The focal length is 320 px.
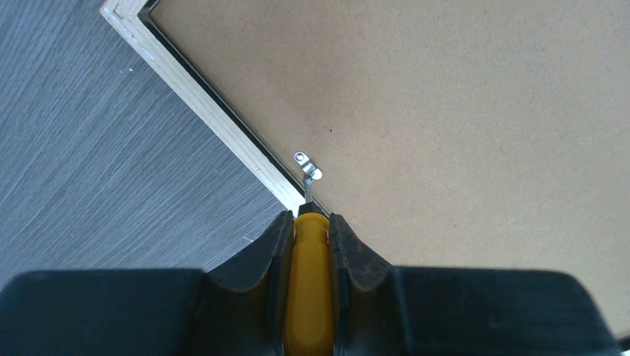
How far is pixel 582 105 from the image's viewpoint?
17.7 cm

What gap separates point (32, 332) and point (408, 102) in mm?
184

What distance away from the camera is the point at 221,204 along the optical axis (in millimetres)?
243

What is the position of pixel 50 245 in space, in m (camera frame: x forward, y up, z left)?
(0.277, -0.058, 0.231)

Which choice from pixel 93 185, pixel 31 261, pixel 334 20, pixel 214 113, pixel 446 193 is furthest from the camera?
pixel 31 261

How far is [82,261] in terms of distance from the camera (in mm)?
284

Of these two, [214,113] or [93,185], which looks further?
[93,185]

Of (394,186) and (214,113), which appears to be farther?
(394,186)

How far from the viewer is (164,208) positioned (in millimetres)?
249

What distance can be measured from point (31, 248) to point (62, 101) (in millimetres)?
156

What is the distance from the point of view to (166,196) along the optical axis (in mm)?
243

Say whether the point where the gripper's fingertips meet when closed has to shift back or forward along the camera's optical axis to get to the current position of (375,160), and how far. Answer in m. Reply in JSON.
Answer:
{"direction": "forward", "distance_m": 0.055}

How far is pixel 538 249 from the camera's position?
0.23m

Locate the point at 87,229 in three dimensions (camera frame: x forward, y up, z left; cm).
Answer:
(26.6, -4.1, 19.0)

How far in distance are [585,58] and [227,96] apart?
19.6 cm

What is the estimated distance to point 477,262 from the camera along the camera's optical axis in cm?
23.9

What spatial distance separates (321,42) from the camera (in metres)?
0.17

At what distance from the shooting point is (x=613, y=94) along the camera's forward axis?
17.3 cm

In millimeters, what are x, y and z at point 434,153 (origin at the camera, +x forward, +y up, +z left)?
(199, 17, -74)

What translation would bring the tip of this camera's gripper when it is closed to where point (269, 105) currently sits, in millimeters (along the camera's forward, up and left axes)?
(43, 62, 25)

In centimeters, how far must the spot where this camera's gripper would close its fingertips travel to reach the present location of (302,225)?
2.4

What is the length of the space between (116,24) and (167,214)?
5.46 inches

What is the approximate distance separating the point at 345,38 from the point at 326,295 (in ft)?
0.44

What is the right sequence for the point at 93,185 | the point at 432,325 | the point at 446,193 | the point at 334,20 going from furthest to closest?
the point at 93,185, the point at 446,193, the point at 334,20, the point at 432,325

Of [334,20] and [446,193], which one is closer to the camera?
[334,20]

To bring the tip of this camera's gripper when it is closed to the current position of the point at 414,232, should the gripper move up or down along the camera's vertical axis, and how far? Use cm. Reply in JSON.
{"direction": "down", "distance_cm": 2.0}

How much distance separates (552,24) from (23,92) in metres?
0.32
